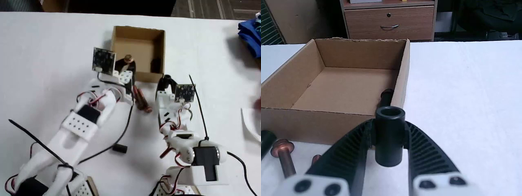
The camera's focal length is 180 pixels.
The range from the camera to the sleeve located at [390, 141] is 12 cm.
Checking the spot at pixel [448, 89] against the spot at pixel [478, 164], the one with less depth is the spot at pixel [478, 164].
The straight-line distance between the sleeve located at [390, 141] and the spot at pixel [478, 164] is 10 cm.
